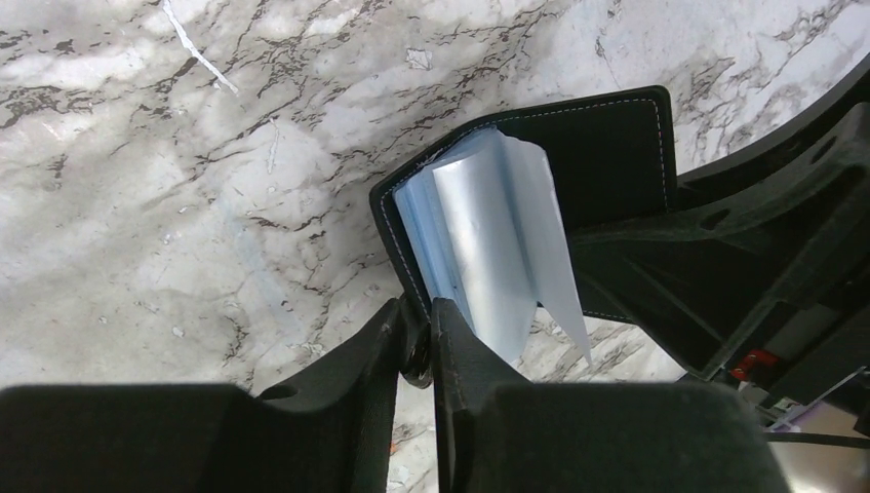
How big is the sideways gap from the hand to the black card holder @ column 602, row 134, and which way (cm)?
6.4 right
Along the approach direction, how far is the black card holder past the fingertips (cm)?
4.7
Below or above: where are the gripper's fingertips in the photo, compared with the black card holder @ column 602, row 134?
below
